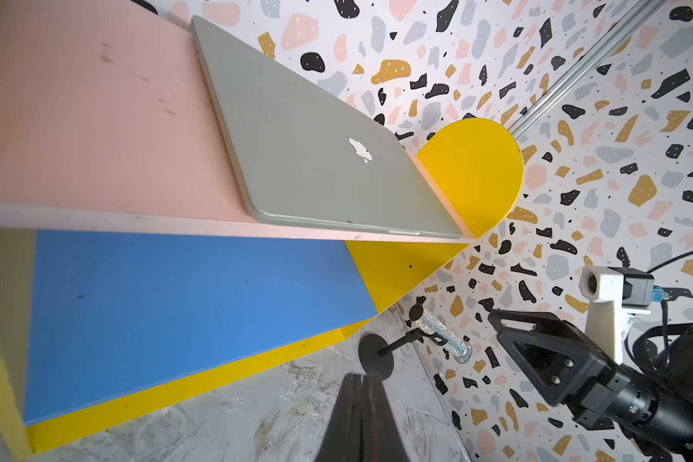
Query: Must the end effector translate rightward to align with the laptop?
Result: no
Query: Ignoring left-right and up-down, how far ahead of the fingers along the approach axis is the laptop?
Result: around 6.1 inches
